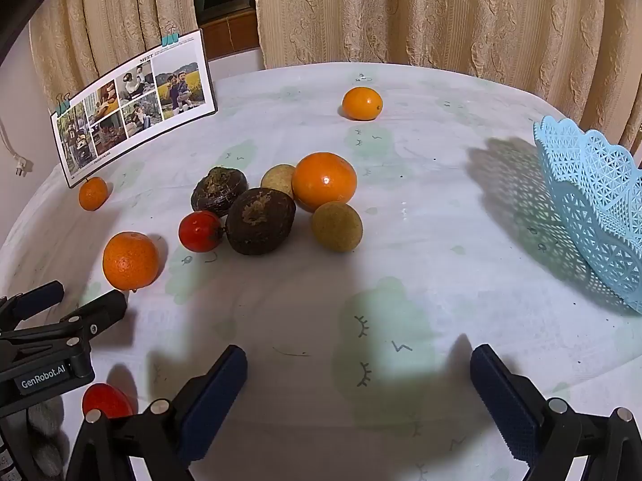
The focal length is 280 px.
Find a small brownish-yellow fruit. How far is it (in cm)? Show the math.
Location: (337, 227)
Opposite edges: (311, 226), (362, 226)
Span in pixels = 362 − 311 = 51 px
Actual span ≈ 2.7 cm
Distance from the camera = focal length × actual span ÷ span in pixels = 280 × 2.7 ÷ 51 = 14.8 cm
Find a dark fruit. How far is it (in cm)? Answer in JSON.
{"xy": [260, 219], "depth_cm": 13.9}
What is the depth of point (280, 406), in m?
0.10
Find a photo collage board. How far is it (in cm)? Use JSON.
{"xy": [160, 90], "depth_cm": 25.3}
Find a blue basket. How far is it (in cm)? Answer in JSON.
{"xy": [586, 195], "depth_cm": 9.0}
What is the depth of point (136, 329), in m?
0.12
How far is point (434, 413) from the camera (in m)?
0.10
